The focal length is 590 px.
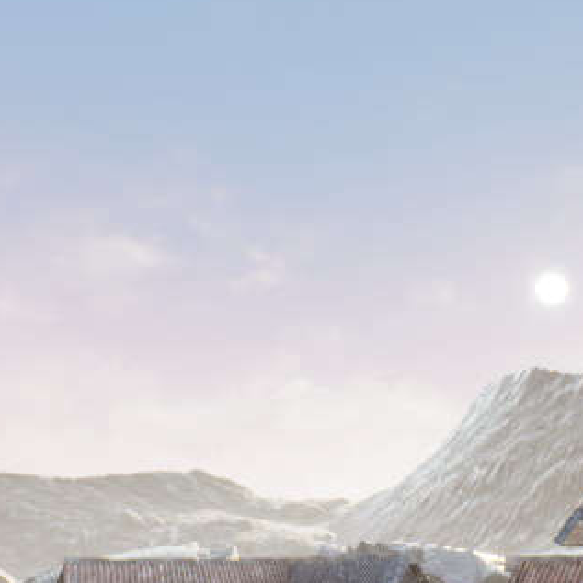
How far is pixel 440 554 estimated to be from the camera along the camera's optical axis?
35077mm

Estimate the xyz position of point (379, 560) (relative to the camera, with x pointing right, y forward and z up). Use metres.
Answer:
(2.81, 17.70, -8.11)

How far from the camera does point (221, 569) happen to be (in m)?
21.3

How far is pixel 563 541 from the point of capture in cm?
672

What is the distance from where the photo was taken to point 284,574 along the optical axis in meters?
21.9

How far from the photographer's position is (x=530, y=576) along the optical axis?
1348 centimetres

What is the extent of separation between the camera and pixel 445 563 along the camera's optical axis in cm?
3412

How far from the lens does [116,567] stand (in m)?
20.0

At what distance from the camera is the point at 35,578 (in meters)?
40.8

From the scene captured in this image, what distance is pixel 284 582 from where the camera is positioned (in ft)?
71.0
